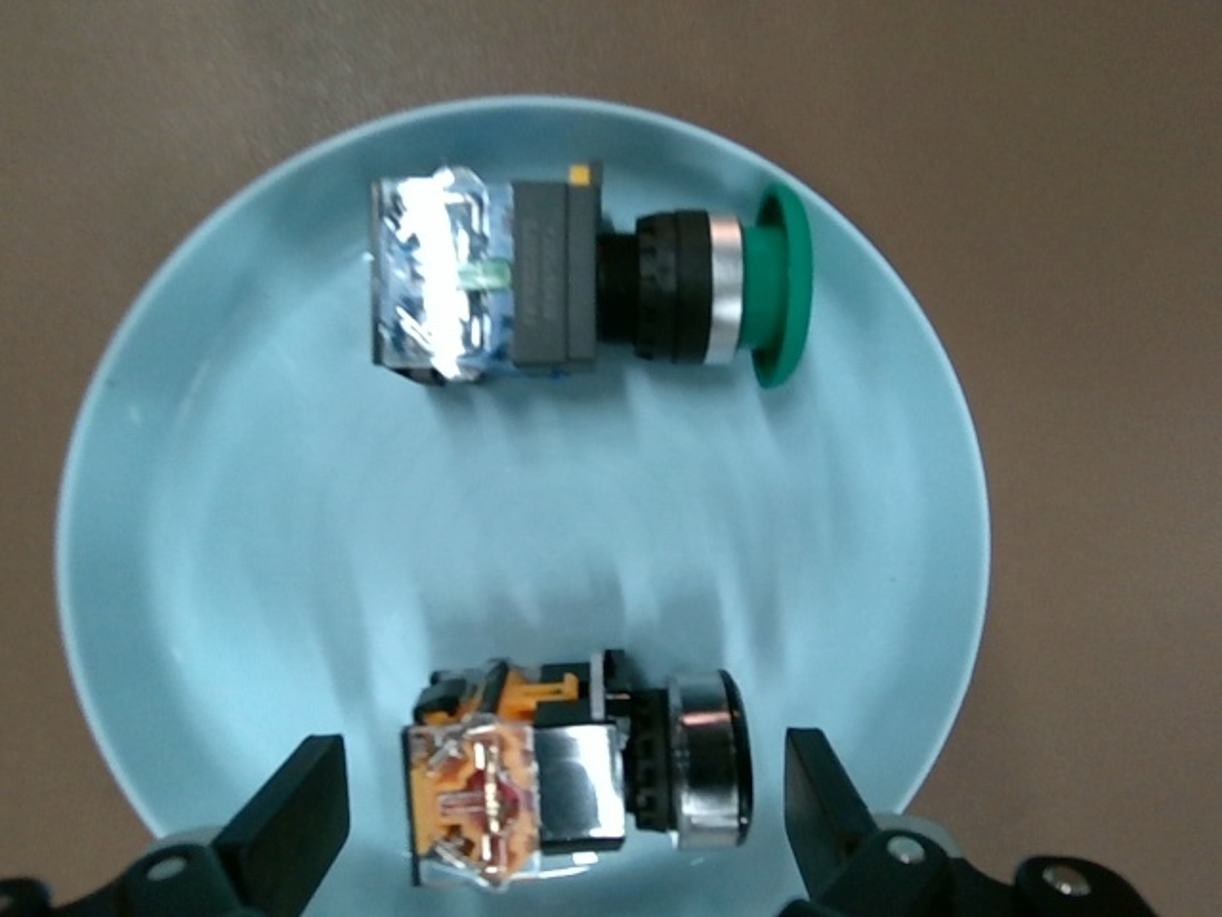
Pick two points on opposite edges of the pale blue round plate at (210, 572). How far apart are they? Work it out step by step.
True size ≈ 18.3 cm
Edges: (60, 507), (988, 507)
Apparent size = 988 − 60 = 928 px
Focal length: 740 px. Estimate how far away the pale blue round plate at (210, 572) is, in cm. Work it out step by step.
Distance = focal length × true size / apparent size = 740 × 18.3 / 928 = 14.6 cm
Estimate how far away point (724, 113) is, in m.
0.162
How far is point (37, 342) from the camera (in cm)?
15.5
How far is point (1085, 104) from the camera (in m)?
0.169
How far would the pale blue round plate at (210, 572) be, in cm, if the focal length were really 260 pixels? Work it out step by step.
Distance = focal length × true size / apparent size = 260 × 18.3 / 928 = 5.1 cm
